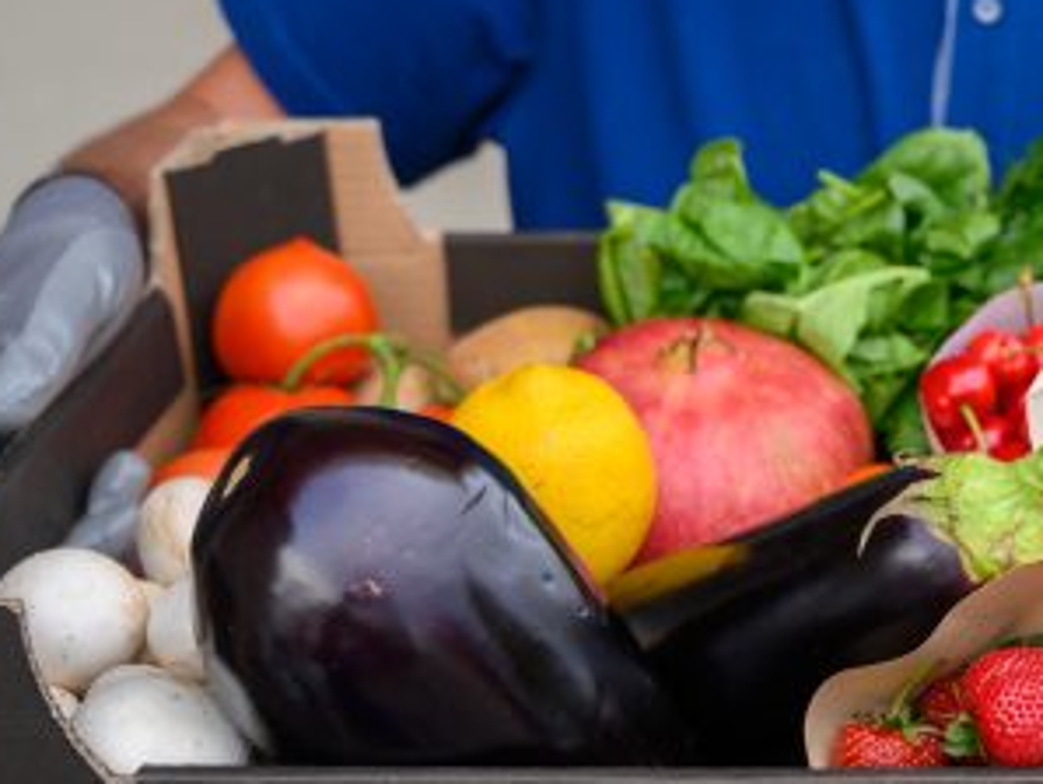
So how far is point <712, 239> from the eggplant at <407, 607>?
1) 33 cm
2) 13 cm
3) 21 cm
4) 8 cm
Answer:
1
What distance is the eggplant at <407, 607> from the camera at?
1) 39 cm
2) 83 cm
Answer:
2
How far is it from point <446, 40> over to point <225, 327>?
1) 112 cm
2) 63 cm
3) 36 cm
Answer:
3
